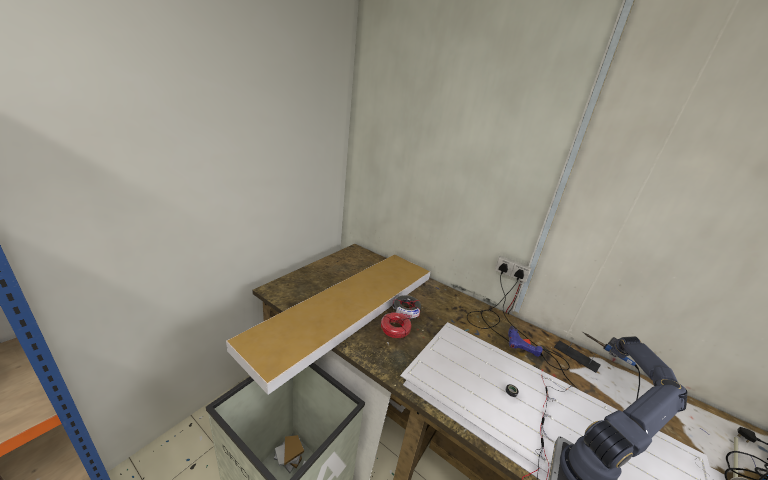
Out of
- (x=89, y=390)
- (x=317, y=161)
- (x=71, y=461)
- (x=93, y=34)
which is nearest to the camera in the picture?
(x=93, y=34)

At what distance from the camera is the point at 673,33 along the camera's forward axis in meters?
1.102

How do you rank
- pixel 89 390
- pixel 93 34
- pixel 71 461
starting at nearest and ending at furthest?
pixel 93 34 < pixel 71 461 < pixel 89 390

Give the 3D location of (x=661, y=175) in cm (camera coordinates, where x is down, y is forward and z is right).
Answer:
(-26.4, 123.0, 113.4)

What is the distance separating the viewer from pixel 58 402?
32.82 inches

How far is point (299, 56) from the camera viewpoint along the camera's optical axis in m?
1.581

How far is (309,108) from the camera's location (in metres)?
1.745

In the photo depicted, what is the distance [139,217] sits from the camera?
1.244 metres

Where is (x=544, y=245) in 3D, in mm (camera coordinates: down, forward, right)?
(29, 1563, 833)

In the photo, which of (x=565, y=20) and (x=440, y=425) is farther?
(x=565, y=20)

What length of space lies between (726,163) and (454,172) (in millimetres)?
1066

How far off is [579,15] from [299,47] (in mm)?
1286

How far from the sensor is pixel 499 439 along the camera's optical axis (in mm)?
1078

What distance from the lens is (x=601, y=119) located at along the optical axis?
128.8 centimetres

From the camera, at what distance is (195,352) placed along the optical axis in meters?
1.685

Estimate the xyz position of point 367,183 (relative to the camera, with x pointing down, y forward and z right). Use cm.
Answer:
(-39.7, 211.4, -11.6)

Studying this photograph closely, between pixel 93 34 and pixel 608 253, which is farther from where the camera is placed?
pixel 608 253

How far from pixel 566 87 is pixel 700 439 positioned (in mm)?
1538

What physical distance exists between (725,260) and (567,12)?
118.7 centimetres

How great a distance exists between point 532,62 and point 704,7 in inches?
21.43

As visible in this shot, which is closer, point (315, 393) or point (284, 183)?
point (315, 393)

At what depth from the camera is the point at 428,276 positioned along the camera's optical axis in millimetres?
1999

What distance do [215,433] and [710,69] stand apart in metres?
2.317
